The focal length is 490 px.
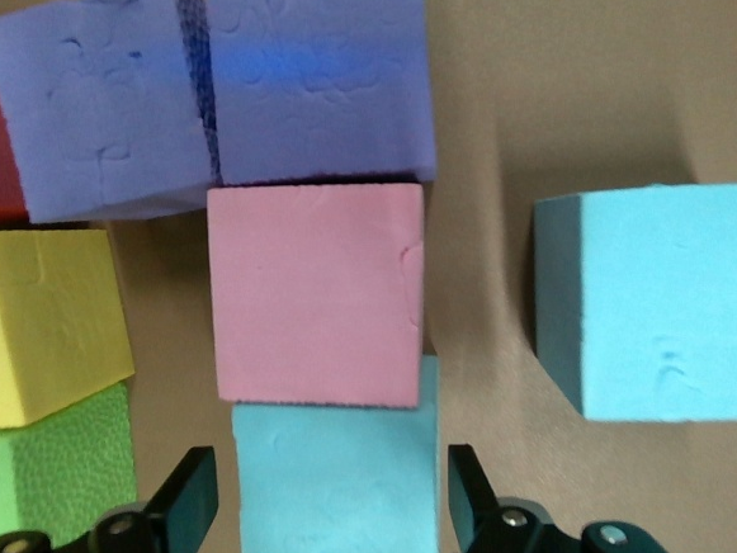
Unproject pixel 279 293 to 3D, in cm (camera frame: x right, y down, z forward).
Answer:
(-2.5, 0.5, 13.8)

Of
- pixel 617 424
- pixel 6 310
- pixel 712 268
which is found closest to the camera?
pixel 712 268

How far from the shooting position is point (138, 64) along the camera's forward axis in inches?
5.33

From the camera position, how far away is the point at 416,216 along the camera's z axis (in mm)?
132

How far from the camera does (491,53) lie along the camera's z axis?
7.15 inches

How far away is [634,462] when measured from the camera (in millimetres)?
189

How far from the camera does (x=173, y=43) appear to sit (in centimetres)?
13.4

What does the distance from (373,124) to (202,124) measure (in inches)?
1.88

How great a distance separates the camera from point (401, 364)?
0.136 m

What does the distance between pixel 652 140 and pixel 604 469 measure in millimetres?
126

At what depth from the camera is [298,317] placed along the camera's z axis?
0.454ft

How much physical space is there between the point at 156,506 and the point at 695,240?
0.149m

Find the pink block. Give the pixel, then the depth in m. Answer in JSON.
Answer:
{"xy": [316, 293], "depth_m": 0.137}

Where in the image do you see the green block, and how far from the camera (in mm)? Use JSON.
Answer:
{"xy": [39, 488], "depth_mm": 168}

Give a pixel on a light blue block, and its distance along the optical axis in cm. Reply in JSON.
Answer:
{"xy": [336, 488], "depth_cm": 14.1}

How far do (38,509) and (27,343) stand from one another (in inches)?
2.33

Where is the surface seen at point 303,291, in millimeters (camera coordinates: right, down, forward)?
(-18, 4, 137)

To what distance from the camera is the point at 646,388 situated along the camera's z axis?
0.425 feet

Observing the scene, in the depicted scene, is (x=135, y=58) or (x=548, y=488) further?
(x=548, y=488)

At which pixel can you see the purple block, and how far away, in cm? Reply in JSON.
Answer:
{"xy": [319, 71], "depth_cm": 13.1}

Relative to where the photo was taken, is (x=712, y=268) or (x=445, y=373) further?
(x=445, y=373)
